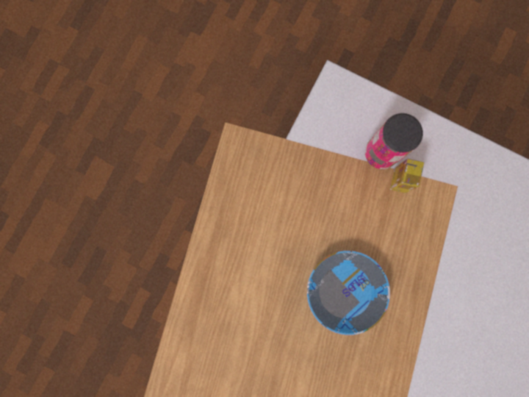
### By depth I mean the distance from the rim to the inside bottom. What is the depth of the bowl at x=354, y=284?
Roughly 1.1 inches.

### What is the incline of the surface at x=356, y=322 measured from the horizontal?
Roughly 53°.

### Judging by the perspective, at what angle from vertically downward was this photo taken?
Roughly 7°.

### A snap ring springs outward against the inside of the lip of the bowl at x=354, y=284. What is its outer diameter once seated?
Roughly 4.5 inches.

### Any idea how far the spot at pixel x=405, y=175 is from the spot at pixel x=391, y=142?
Roughly 2.9 inches.

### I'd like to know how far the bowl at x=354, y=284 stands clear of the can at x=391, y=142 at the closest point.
Roughly 5.3 inches.

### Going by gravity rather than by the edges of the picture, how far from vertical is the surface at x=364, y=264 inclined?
Roughly 35°.

